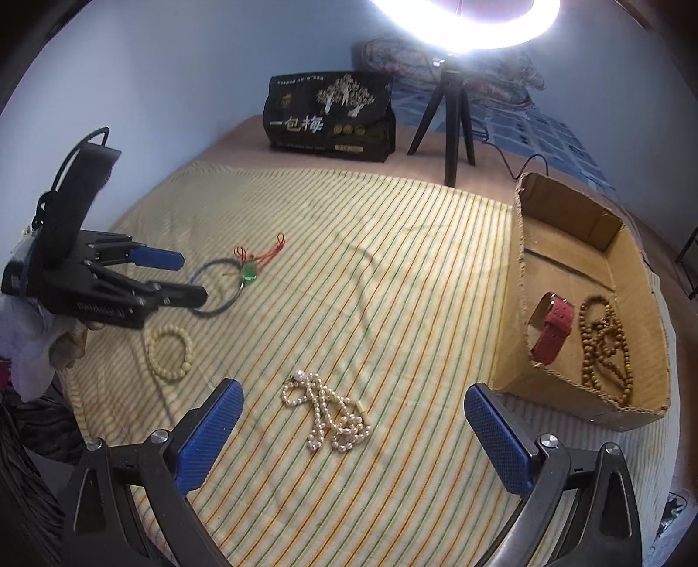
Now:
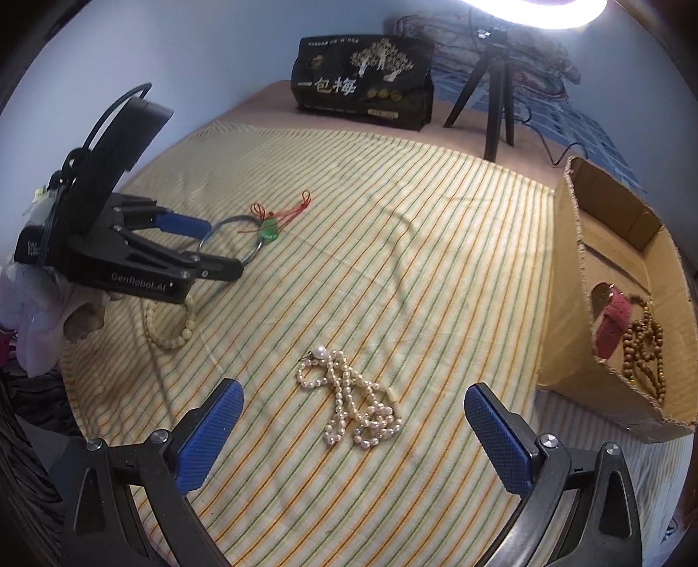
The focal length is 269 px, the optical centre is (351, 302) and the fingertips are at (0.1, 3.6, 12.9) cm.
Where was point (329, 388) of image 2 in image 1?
[308, 404]
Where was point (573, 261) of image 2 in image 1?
[515, 278]
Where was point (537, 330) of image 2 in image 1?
[491, 341]
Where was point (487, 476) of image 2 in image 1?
[451, 471]
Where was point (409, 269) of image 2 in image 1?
[372, 299]
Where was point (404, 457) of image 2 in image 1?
[375, 457]
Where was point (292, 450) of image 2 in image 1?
[283, 457]
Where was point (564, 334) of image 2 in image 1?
[509, 344]
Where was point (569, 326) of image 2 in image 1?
[513, 337]
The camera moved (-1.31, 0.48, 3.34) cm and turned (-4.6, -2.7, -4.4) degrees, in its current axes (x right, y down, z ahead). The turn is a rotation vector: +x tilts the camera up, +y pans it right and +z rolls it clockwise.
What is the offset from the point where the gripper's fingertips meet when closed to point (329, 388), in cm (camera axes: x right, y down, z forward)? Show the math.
Same point in image 1: (308, 404)
Lens distortion: too large to triangulate
Depth ≈ 15.3 cm
Right of the camera ≈ -1.3 cm
Down from the camera ≈ 5.1 cm
From the fingertips = (right, down, depth) − fingertips = (-1.3, 5.1, 15.3) − (0.1, 3.6, 12.9) = (-1.4, 1.5, 2.4) cm
Between the fingers? no
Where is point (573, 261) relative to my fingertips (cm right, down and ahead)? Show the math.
Same point in image 1: (515, 278)
Lens distortion: too large to triangulate
Depth ≈ 12.7 cm
Right of the camera ≈ 14.3 cm
Down from the camera ≈ -2.7 cm
From the fingertips = (right, down, depth) − fingertips = (14.3, -2.7, 12.7) − (0.1, 3.6, 12.9) = (14.2, -6.3, -0.2) cm
Between the fingers? no
